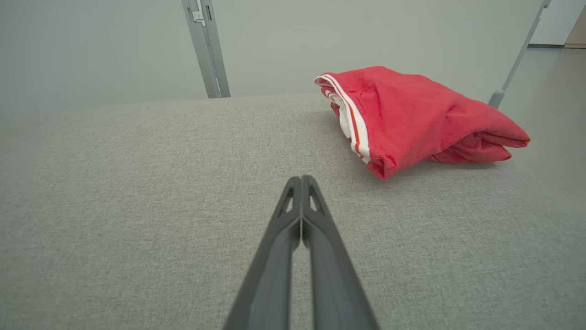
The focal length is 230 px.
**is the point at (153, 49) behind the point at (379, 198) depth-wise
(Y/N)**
Y

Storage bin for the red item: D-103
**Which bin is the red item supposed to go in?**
Bin D-103

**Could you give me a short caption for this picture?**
A bundled red cloth with white trim lies on a grey surface in front of an open, empty gripper.

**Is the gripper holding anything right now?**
No, nothing

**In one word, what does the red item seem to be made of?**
Fabric

